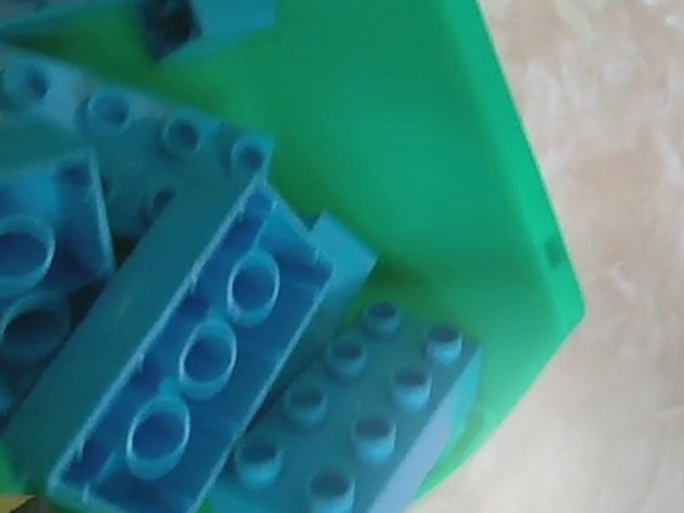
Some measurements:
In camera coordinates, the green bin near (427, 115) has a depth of 167 mm.
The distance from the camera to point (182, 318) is 146 mm.
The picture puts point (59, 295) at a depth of 148 mm.
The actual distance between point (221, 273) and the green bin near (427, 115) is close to 56 mm.
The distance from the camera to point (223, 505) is 156 mm.
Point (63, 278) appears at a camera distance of 149 mm.
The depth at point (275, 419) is 163 mm.
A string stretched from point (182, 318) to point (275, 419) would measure 32 mm.
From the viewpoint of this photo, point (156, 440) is 146 mm away.
